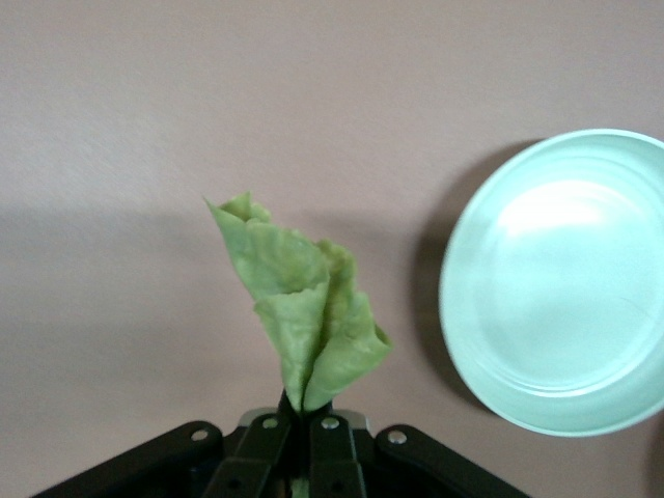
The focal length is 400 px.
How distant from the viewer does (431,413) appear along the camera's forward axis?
0.280 meters

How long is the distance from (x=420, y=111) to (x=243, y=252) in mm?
177

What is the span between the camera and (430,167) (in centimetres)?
25.9

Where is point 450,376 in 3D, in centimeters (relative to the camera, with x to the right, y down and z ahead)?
(8.0, 8.5, 27.8)

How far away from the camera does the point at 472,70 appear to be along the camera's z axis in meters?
0.254

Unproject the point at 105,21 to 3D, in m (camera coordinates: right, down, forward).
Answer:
(-0.133, -0.134, 0.231)

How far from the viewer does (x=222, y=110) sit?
9.55 inches

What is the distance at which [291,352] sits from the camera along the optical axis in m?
0.122

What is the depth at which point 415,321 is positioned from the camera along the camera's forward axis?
0.271 m

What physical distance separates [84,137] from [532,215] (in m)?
0.284

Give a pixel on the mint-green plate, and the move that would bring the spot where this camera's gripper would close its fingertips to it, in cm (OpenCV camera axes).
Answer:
[488,385], offset (11.0, 2.4, 9.6)

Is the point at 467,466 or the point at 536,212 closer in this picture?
the point at 467,466

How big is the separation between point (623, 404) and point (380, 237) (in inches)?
7.96

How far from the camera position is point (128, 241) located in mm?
247

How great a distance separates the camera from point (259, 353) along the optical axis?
0.863 ft

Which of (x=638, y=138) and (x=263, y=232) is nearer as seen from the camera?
(x=263, y=232)

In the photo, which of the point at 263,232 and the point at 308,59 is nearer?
the point at 263,232

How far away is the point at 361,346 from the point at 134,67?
0.219m

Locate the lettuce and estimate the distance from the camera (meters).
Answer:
(303, 312), 0.120 meters
